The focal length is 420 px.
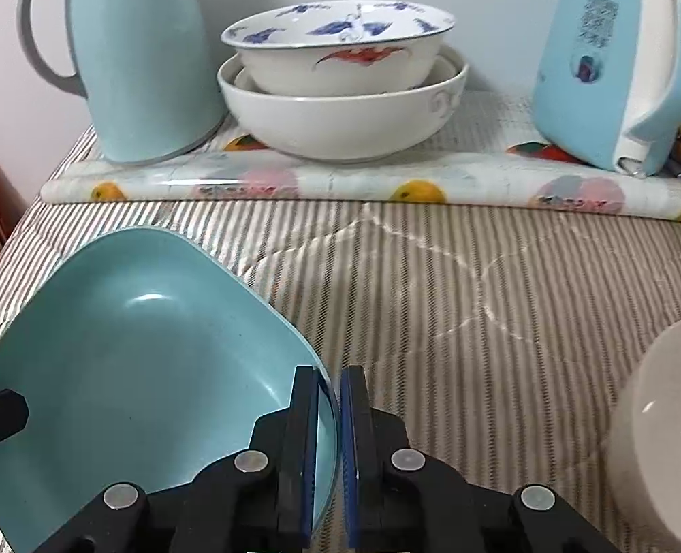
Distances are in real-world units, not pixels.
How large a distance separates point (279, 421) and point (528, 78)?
0.441m

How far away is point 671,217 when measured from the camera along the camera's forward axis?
0.265 m

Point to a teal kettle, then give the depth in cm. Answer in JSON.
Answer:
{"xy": [626, 53], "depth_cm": 22.5}

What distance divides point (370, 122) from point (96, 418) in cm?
22.0

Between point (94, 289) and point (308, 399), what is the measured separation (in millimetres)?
107

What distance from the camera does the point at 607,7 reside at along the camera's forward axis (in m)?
0.218

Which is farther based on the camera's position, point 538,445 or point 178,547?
point 538,445

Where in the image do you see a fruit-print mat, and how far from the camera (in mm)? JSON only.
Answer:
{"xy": [374, 182], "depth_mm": 281}

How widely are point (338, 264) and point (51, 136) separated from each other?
490 millimetres

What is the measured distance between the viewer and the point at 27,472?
0.118 m

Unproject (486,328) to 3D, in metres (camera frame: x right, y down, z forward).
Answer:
(0.085, 0.030, 0.231)

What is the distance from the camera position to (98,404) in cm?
14.2

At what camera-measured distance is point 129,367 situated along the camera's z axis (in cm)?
14.9

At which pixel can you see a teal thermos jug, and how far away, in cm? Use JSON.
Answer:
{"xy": [136, 45], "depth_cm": 26.3}

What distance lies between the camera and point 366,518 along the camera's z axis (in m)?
0.068

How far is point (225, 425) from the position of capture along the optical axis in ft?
0.474

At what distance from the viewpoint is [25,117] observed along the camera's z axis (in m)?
0.438

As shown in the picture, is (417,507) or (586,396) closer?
(417,507)

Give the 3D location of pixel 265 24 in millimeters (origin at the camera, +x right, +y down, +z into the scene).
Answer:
(-65, -225, 321)

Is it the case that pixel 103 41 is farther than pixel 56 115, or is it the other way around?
pixel 56 115

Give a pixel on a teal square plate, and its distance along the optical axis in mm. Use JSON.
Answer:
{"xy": [142, 373], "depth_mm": 149}
